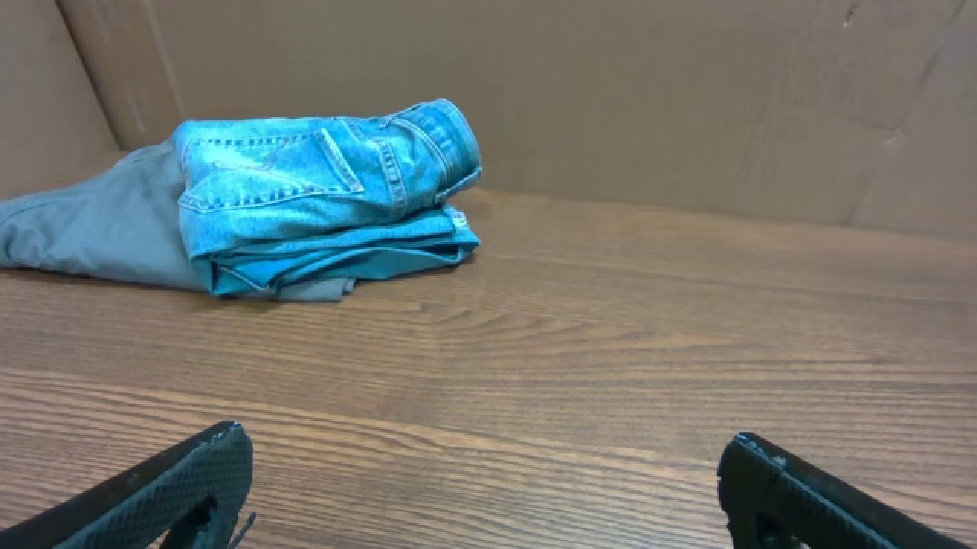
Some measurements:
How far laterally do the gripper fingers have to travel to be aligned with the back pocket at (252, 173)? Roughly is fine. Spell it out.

left by nineteen centimetres

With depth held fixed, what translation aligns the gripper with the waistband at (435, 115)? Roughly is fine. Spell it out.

left by five centimetres, up by one centimetre

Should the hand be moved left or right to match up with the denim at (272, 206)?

left

